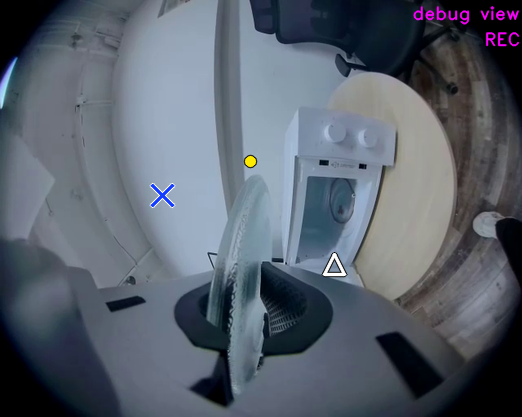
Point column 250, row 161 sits 100.8 cm from the camera.
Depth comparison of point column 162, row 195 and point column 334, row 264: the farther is point column 162, row 195.
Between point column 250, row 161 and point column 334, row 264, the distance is 93.0 cm.
